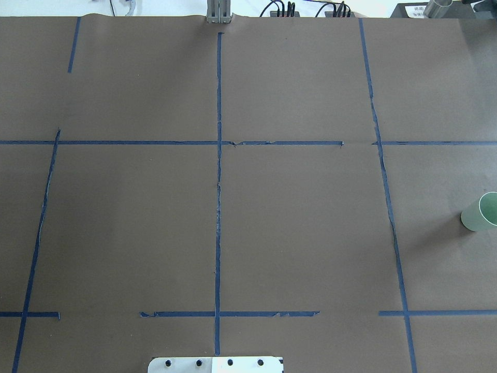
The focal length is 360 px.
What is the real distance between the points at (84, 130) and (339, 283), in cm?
70.9
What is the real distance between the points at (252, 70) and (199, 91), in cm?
16.0
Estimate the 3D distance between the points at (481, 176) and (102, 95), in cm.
96.6
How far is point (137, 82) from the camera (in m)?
0.960
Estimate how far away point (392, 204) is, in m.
0.848
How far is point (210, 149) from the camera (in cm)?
89.0
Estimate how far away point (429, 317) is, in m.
0.759
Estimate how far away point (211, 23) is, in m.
1.021
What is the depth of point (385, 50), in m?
1.001
